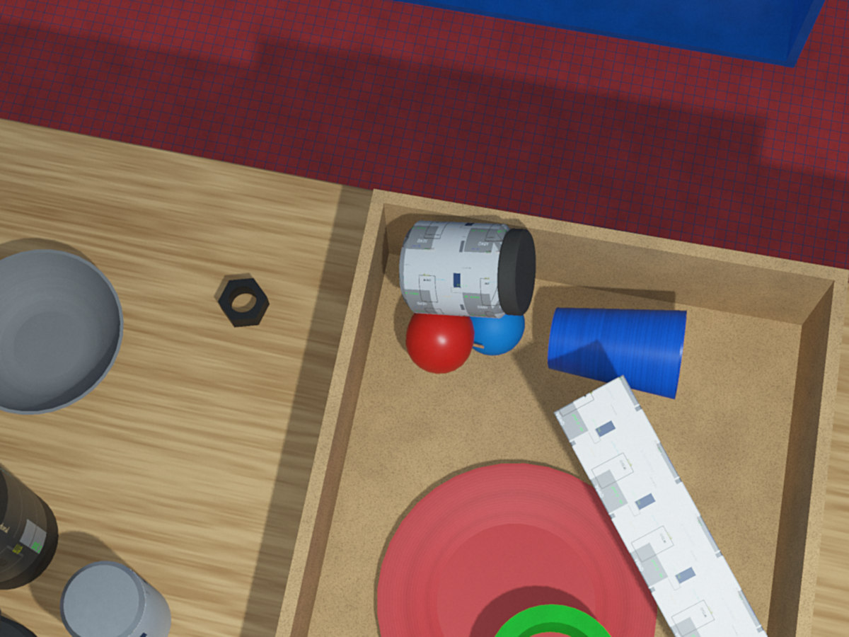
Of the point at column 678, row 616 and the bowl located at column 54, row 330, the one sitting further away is the bowl located at column 54, row 330.
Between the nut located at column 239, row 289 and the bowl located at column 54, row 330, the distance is 0.17 m.
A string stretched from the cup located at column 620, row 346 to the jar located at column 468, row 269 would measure 0.14 m.
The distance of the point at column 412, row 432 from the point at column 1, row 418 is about 0.37 m.
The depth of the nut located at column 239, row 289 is 1.33 m.
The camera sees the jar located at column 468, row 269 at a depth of 1.17 m.
